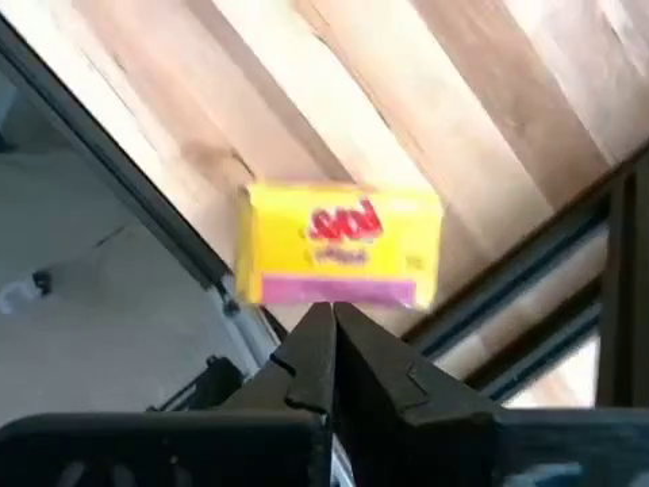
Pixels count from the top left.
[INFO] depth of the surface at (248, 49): 249 mm.
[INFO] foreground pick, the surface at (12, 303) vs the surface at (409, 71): The surface at (409, 71).
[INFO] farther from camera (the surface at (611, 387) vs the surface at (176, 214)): The surface at (176, 214).
